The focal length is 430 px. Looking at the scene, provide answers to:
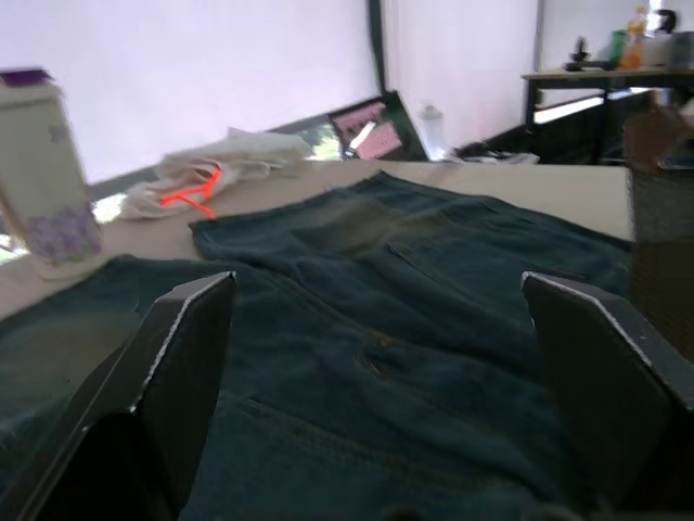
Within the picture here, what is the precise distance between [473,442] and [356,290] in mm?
146

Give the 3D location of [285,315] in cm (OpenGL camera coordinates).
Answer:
(-4.2, -3.7, -29.1)

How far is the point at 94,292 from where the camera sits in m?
0.356

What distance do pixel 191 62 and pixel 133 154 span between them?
0.241m

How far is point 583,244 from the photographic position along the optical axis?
35.4cm

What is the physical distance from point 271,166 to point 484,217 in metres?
0.401

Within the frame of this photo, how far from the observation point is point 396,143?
3.745ft

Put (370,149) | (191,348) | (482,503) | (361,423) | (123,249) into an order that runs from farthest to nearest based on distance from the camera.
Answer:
(370,149) → (123,249) → (361,423) → (482,503) → (191,348)

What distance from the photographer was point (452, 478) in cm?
17.3

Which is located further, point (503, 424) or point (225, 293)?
point (503, 424)

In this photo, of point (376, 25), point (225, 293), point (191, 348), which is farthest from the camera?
point (376, 25)

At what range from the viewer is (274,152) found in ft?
2.304

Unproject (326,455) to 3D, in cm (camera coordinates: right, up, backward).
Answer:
(-0.9, -8.8, -19.2)

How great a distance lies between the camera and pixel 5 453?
0.208 metres

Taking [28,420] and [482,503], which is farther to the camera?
[28,420]

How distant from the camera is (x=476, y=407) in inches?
8.01

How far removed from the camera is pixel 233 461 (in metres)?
0.194

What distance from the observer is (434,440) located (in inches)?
7.51

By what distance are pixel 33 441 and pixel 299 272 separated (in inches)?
7.45

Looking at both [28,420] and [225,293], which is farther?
[28,420]

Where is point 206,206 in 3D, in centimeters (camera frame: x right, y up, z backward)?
(-18.6, 7.1, -56.2)

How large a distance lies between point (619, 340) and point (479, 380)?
0.527 feet

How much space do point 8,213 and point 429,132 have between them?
3.394ft
